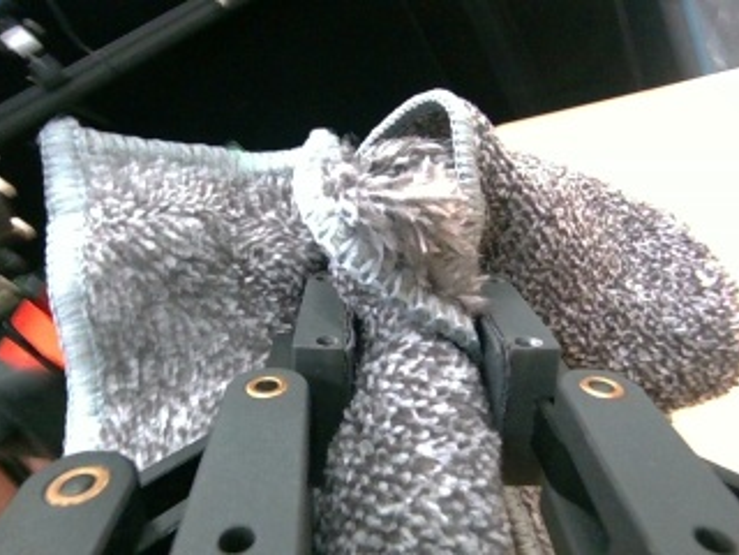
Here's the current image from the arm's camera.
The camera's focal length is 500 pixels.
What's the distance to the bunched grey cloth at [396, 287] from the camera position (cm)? I'd estimate 8 cm.
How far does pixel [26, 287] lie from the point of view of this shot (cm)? 19 cm.
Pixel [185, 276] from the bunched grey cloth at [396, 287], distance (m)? My estimate is 0.04 m.
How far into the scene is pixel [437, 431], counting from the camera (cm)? Looks like 7 cm.
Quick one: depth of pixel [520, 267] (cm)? 10 cm.
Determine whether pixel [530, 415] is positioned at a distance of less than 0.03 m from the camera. No.
